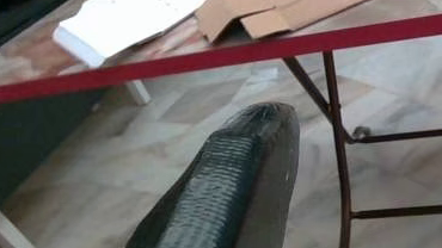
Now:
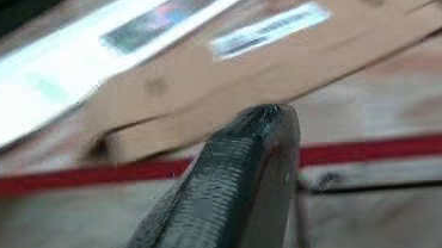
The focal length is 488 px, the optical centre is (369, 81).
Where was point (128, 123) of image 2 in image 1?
[248, 13]
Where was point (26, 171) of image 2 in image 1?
[166, 55]
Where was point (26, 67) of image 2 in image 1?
out of view
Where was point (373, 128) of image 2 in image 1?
out of view
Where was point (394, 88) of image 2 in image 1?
out of view
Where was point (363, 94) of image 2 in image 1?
out of view
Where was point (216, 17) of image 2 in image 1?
out of view
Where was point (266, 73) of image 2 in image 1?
out of view
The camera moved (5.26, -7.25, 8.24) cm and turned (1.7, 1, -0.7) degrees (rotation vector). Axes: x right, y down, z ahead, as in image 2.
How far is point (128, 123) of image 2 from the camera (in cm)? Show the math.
In image 1: (248, 13)
Lens distortion: small
Without the rotation = (248, 13) rotated by (-1.7, -1, 0.7) degrees = (240, 26)
Disparity in x = 240 − 128 = 112 px
Pixels from centre = 240 − 369 = -129 px
Depth = (focal length × move right − pixels from centre × move ahead) / disparity = (488 × 5.26 − (-129) × 8.24) / 112 = (2566.88 − (-1062.96)) / 112 = 3629.84 / 112 = 32.4 cm
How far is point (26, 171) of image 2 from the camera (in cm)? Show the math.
In image 1: (166, 55)
Lens distortion: small
Without the rotation = (166, 55) rotated by (-1.7, -1, 0.7) degrees = (156, 67)
Disparity in x = 156 − 26 = 130 px
Pixels from centre = 156 − 369 = -213 px
Depth = (focal length × move right − pixels from centre × move ahead) / disparity = (488 × 5.26 − (-213) × 8.24) / 130 = (2566.88 − (-1755.12)) / 130 = 4322 / 130 = 33.2 cm
